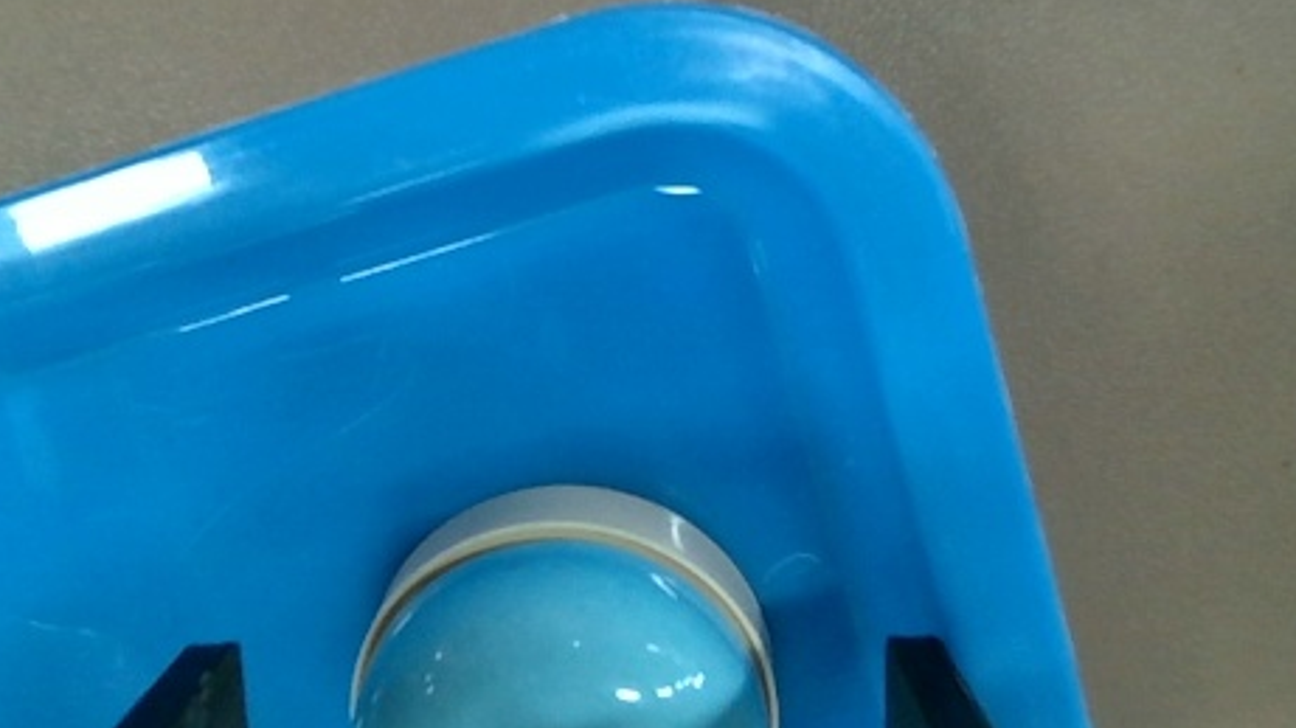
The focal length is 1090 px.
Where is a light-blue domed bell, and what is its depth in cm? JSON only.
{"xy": [563, 670], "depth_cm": 13.8}
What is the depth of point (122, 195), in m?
0.128
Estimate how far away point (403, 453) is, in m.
0.166
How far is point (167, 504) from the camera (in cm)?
16.8
